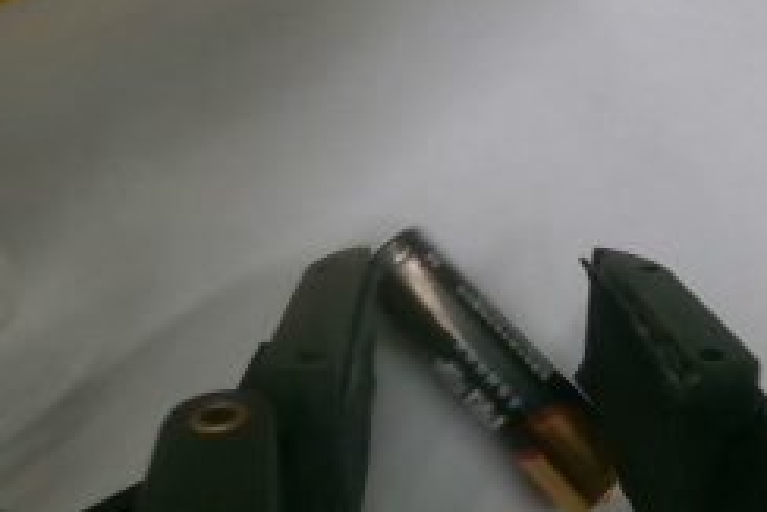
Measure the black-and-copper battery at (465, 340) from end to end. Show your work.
Real span: about 4.8 cm
Edge pixels: (381, 249), (608, 493)
Apparent span = sqrt((608 - 381)^2 + (493 - 249)^2) = 333 px
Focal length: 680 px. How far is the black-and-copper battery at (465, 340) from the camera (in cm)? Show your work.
Distance = focal length * real span / apparent span = 680 * 4.8 / 333 = 9.8 cm
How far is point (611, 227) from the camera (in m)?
0.130
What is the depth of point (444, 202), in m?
0.127
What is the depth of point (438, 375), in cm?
10.4
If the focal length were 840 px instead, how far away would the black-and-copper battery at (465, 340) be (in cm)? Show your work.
Distance = focal length * real span / apparent span = 840 * 4.8 / 333 = 12.1 cm
